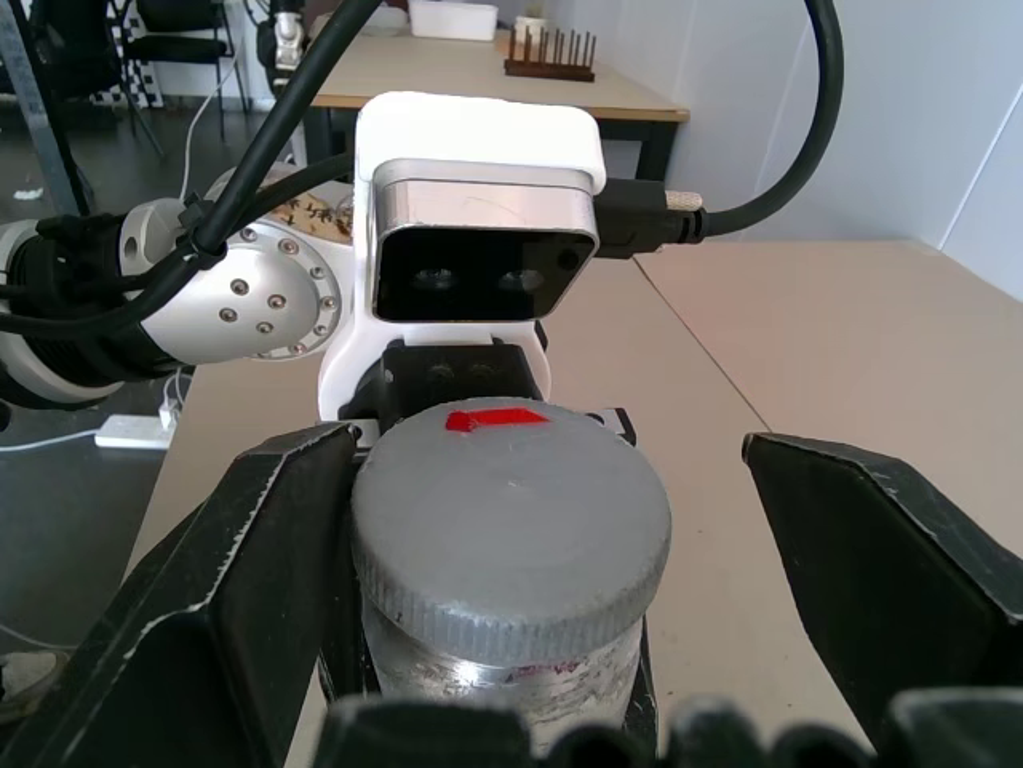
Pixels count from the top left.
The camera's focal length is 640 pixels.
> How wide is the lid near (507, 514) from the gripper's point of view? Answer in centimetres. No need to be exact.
Best guess: 4 centimetres.
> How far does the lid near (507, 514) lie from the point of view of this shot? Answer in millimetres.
The depth is 87 millimetres.
